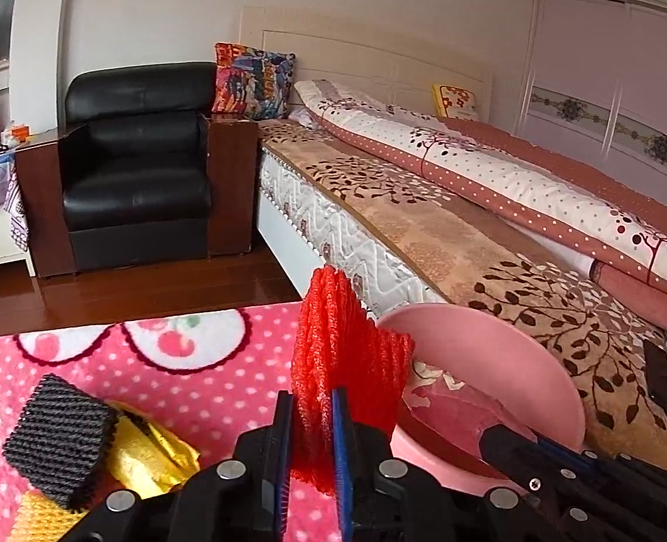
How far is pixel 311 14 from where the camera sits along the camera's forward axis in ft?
5.133

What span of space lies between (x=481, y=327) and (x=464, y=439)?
256 mm

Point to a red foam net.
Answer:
(339,372)

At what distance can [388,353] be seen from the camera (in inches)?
6.18

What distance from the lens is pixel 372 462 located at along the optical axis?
0.081m

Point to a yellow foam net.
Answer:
(37, 525)

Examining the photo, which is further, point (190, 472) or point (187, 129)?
point (187, 129)

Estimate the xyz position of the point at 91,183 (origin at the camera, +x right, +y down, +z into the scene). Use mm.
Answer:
(-855, -340, 1065)

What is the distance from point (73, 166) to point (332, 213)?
1030 mm

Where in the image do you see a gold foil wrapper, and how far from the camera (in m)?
(151,455), 0.182 m

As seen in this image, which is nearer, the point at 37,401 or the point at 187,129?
the point at 37,401

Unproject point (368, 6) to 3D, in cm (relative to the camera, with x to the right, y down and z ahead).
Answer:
(22.6, -153.1, 166.7)

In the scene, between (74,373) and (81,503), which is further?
(74,373)

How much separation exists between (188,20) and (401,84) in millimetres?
1255

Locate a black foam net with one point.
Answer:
(60, 440)

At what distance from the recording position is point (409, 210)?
70.6 cm

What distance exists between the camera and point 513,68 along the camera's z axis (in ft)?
7.510

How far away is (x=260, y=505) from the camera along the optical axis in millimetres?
66

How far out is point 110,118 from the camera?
52.53 inches

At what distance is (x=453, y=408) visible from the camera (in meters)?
0.153

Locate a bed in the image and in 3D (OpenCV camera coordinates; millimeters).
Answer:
[516,213], at (370, -123, 663)

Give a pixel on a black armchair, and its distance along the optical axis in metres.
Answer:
(140, 166), 1.233 metres

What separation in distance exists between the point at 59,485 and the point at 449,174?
88.0cm
